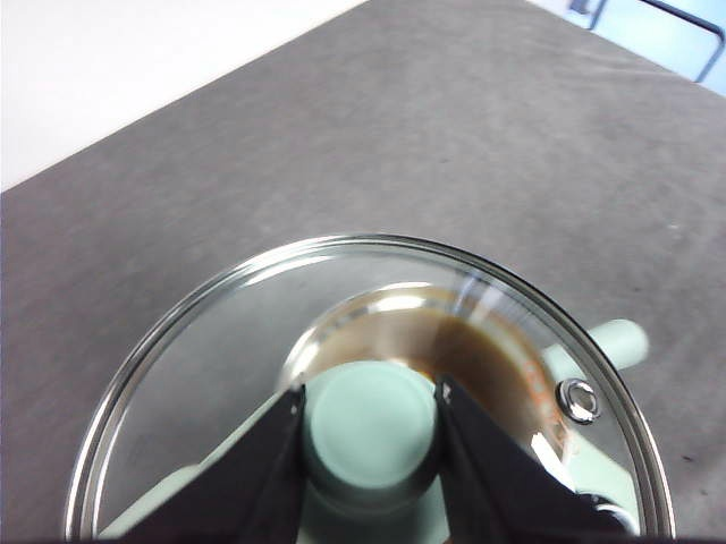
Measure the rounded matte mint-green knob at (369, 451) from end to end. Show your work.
Physical size ≈ 2.9 cm
Edge pixels: (369, 362), (369, 512)
Apparent size = 512 − 362 = 150 px
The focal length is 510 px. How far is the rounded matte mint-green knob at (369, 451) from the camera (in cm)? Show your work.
Distance from the camera = focal length × physical size ÷ apparent size = 510 × 2.9 ÷ 150 = 9.9 cm
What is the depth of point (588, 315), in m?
0.482
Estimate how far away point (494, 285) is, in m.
0.173
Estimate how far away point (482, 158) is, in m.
0.591
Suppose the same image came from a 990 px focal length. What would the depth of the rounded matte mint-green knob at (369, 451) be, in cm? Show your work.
Distance from the camera = focal length × physical size ÷ apparent size = 990 × 2.9 ÷ 150 = 19.1 cm
